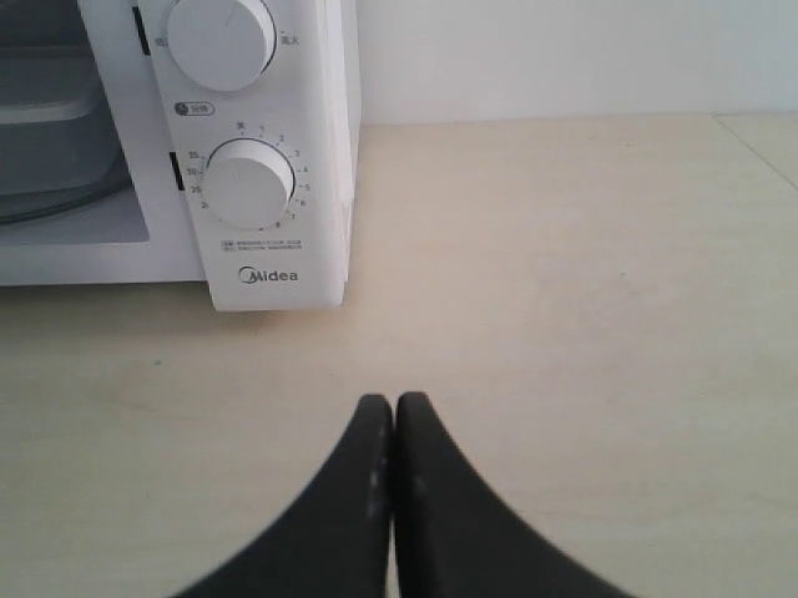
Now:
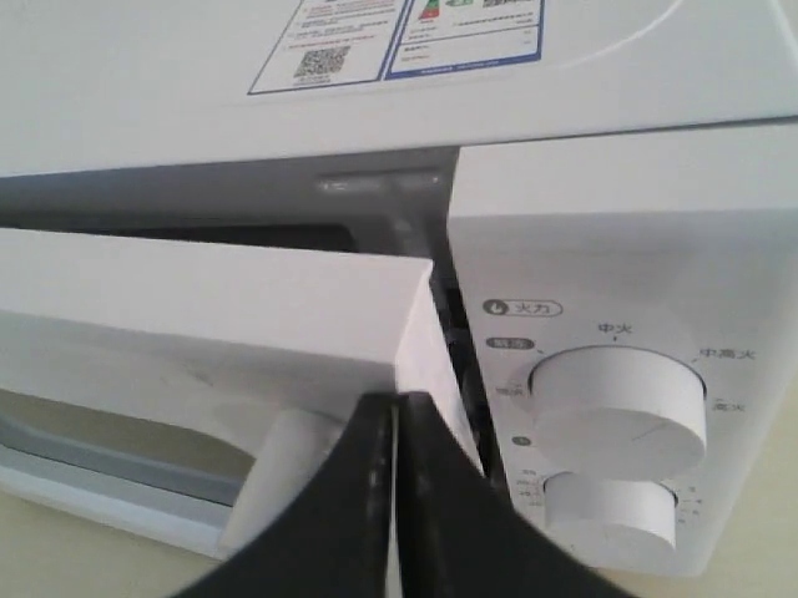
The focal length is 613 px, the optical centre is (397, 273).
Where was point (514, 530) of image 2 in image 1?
on the gripper
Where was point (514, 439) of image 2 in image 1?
[176, 106]
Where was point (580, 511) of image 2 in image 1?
[221, 161]
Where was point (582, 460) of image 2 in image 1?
[204, 68]
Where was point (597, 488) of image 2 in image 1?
[234, 146]
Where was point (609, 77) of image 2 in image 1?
out of view
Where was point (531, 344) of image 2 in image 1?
out of view
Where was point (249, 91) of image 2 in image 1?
out of view
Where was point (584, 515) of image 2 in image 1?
[223, 162]
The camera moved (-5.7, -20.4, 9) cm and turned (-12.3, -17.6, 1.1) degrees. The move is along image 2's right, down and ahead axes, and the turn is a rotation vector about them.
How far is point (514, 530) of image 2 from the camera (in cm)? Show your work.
Same point in image 1: it moves with the camera, so can't triangulate
Depth by eye: about 7.3 cm
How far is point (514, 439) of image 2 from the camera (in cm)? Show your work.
Same point in image 1: (176, 106)
Lens distortion: small
With the camera's turn undone = (176, 106) rotated by (12.3, 17.6, -1.1) degrees = (360, -29)
Shift in y = -29 - 439 = -468 px
Pixels from centre = -29 - 273 = -302 px
Depth = (focal length * move down - pixels from centre * move ahead) / shift = (613 * (-20.4) - (-302) * 9) / (-468) = (-12505.2 - (-2718)) / (-468) = -9787.2 / (-468) = 20.9 cm
